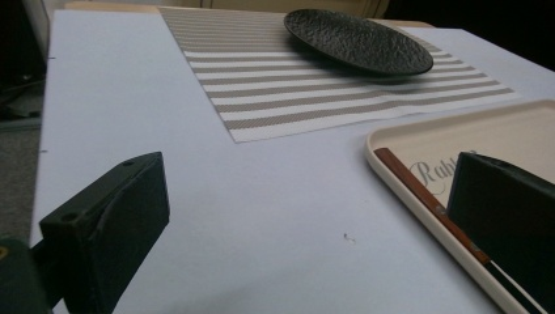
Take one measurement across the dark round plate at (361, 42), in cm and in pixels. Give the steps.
Real size ≈ 20.2 cm
Edges: (286, 18), (431, 66)
Size in the image = √((431 - 286)² + (66 - 18)²) = 153 px
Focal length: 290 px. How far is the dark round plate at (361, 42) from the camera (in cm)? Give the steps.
Distance = focal length · real size / size in the image = 290 · 20.2 / 153 = 38.3 cm
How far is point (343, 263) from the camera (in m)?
0.16
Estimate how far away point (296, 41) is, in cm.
39.2
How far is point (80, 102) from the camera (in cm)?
21.0
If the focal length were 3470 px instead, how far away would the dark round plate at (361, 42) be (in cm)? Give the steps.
Distance = focal length · real size / size in the image = 3470 · 20.2 / 153 = 458.1 cm
